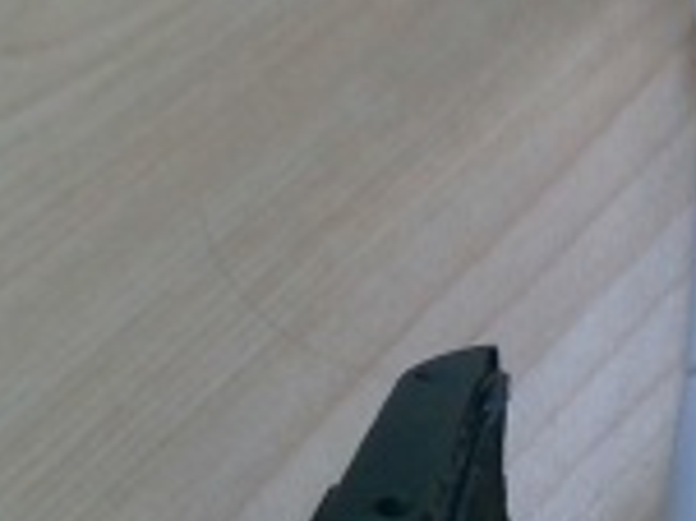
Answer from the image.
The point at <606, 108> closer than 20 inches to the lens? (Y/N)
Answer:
Y
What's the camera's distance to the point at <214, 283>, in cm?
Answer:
Maybe 19.6 centimeters.
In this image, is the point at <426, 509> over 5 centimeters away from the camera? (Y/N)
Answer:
Y
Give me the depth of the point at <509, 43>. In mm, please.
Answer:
Depth: 195 millimeters.
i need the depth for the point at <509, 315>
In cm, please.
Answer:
I'd say 17.7 centimeters.
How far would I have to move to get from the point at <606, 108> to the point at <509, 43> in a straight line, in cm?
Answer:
Roughly 2.3 centimeters.
